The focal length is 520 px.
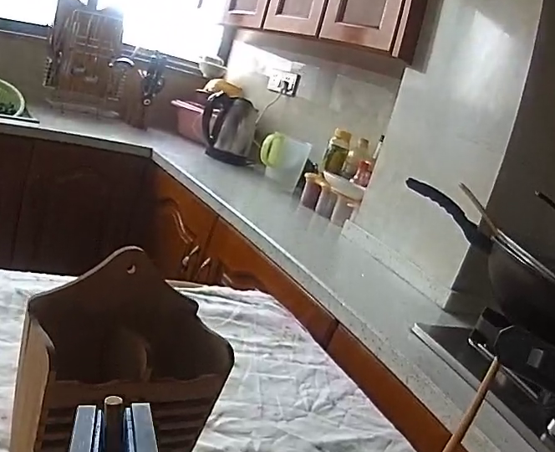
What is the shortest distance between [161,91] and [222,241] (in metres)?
0.998

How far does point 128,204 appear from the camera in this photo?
1551 mm

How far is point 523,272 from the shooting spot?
0.759 m

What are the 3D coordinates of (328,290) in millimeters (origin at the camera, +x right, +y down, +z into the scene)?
(89, 106, 874)

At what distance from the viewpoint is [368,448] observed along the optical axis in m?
0.565

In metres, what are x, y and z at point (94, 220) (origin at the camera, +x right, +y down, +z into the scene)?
(-0.556, -0.021, 1.513)

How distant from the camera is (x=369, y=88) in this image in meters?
1.619

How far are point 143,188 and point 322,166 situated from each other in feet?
1.841

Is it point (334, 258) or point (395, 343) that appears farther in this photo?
point (334, 258)

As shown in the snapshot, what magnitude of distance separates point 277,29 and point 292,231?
29.26 inches

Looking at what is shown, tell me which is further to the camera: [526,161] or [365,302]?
[526,161]

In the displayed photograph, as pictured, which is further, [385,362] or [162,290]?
[385,362]

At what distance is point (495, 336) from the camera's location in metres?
0.850

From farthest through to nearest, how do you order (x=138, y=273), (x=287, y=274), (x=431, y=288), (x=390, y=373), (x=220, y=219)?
(x=220, y=219) → (x=431, y=288) → (x=287, y=274) → (x=390, y=373) → (x=138, y=273)

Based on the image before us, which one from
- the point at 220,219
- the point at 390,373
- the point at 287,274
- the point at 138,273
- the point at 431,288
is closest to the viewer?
the point at 138,273

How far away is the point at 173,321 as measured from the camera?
40.3cm

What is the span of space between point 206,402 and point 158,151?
1243mm

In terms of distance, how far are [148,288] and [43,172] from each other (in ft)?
3.809

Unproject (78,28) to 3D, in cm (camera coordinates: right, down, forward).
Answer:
(-64.5, -71.0, 162.0)

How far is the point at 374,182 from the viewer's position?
126.3cm

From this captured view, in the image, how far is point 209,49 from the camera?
7.515 feet

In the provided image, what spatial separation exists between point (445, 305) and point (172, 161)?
83.6 centimetres

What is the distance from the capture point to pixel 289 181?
1.612m
